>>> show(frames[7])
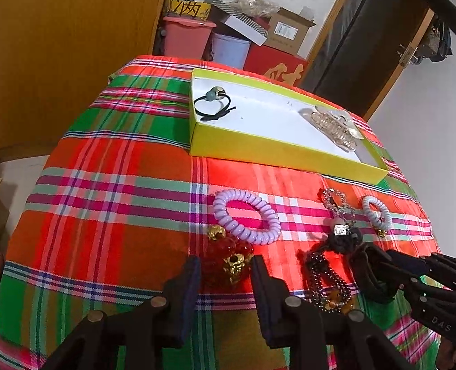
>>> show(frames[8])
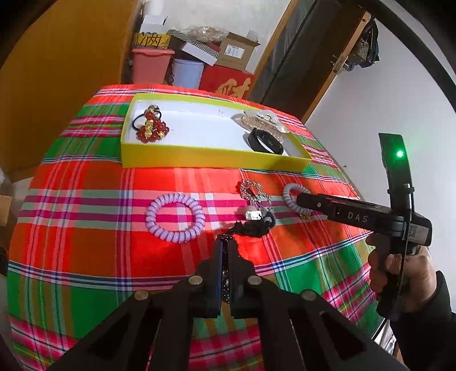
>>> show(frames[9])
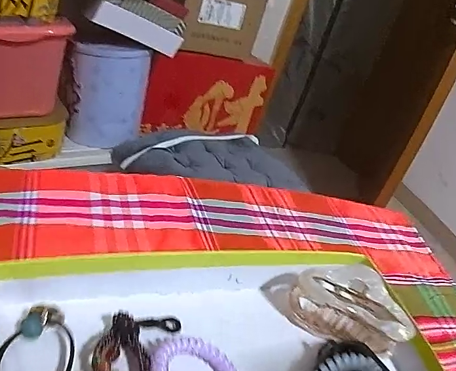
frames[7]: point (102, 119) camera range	7.4in.
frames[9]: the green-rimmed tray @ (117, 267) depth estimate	8.9in.
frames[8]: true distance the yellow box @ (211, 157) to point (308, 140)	13.4in.
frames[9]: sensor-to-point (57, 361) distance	7.2in.
